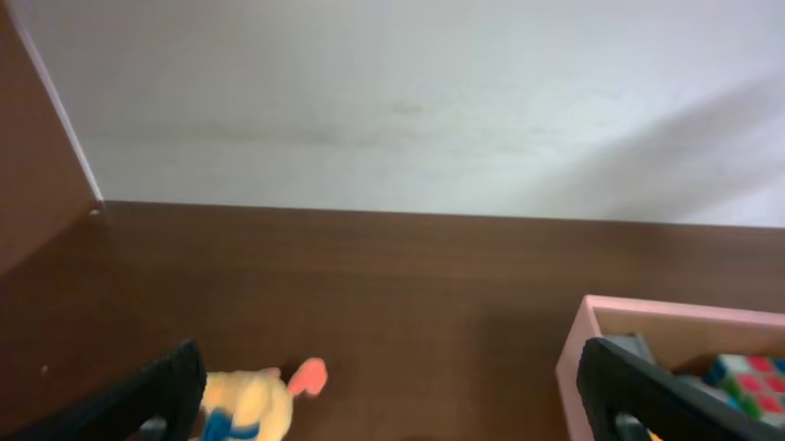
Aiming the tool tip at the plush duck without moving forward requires 4 in to the left and 7 in down.
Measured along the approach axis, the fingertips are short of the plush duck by 5 in.
